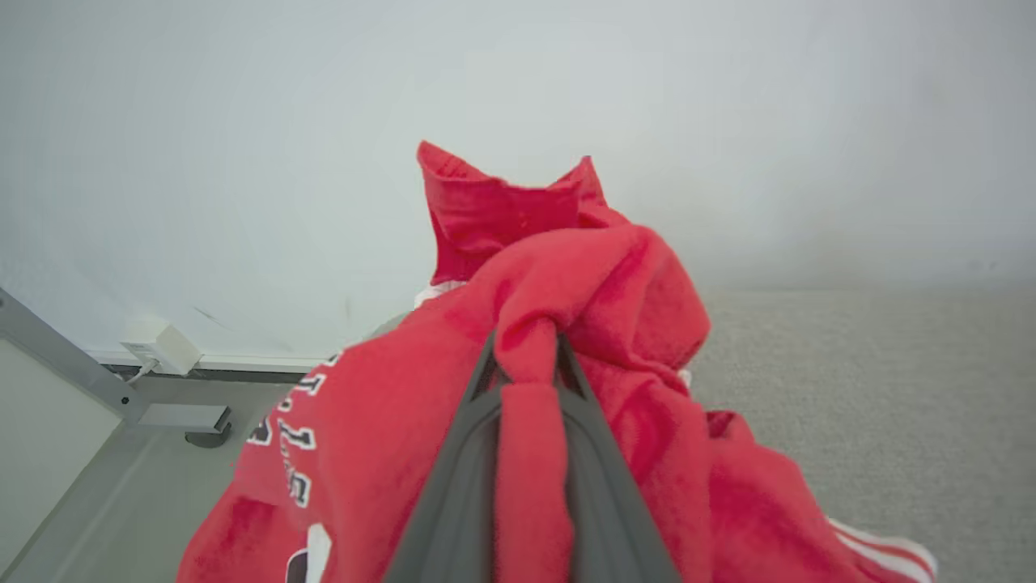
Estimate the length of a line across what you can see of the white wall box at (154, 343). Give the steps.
Physical size ≈ 13.4 cm
Endpoints: (131, 323), (188, 374)
Apparent size = √((188 - 131)² + (374 - 323)²) = 76 px
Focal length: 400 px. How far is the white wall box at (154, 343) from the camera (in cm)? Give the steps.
Distance = focal length · physical size / apparent size = 400 · 13.4 / 76 = 70.5 cm
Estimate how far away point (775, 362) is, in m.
0.21
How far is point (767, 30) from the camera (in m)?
0.29
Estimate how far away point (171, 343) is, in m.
0.71
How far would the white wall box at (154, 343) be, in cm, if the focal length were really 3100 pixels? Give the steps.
Distance = focal length · physical size / apparent size = 3100 · 13.4 / 76 = 546.6 cm
